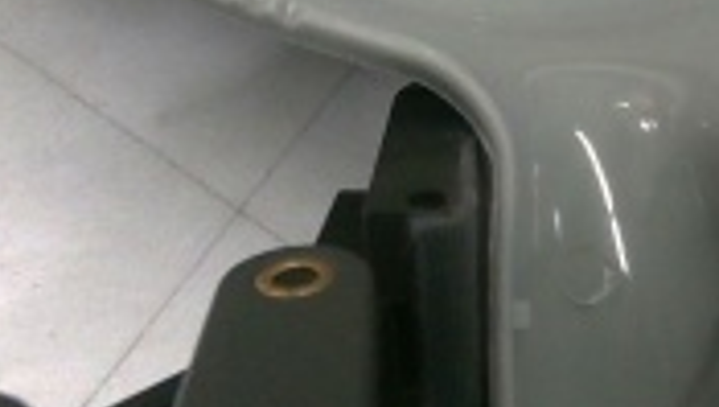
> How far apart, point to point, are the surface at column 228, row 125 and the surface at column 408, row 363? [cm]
Around 5cm.
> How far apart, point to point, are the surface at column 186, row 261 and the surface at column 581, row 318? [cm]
Around 5cm.
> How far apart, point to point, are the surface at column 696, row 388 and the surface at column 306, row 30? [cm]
Around 5cm.
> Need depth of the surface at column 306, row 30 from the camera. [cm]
It's roughly 9cm from the lens.
